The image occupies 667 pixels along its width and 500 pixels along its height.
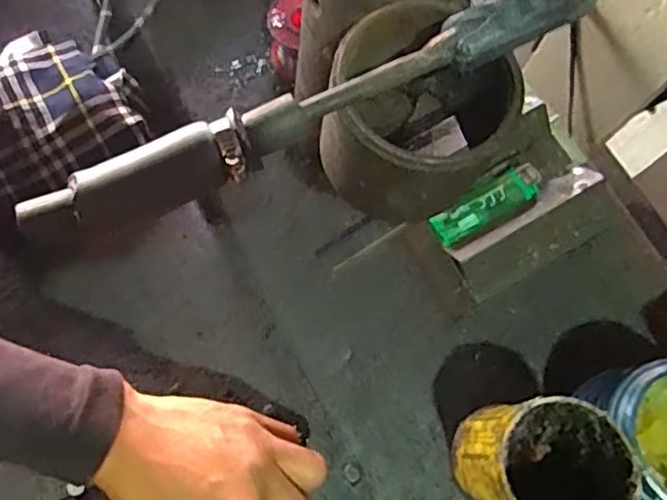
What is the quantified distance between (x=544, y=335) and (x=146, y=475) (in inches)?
11.88

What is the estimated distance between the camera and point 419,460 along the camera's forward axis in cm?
48.0

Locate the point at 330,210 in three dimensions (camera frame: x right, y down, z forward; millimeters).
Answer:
(-3, -32, 528)

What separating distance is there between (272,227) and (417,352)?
148 millimetres

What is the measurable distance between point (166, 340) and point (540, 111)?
31.7 cm

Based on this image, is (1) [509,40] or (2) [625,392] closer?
(1) [509,40]

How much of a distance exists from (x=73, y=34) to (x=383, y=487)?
0.460 metres

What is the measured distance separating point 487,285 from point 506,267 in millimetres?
17

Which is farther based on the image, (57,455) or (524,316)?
(524,316)

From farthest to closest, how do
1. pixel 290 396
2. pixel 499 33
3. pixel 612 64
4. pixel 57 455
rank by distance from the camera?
pixel 612 64 → pixel 290 396 → pixel 57 455 → pixel 499 33

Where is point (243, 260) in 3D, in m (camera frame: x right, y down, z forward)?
(-0.071, 0.008, 0.514)

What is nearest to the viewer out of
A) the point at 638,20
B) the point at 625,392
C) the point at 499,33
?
the point at 499,33

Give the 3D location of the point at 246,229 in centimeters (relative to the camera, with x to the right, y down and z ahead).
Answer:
(-7.0, -1.6, 52.2)

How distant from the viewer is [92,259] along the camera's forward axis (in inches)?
20.03

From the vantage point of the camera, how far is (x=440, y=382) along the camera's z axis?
1.614ft

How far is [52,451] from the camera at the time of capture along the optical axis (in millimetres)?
352

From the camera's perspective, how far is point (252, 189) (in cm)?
53.2

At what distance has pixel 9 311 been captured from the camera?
19.55 inches

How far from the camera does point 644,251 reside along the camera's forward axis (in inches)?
20.69

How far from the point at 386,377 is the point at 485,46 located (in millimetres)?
276

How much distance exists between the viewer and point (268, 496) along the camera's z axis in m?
0.384

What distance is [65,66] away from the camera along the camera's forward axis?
1.756 feet

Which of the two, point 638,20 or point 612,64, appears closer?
point 638,20
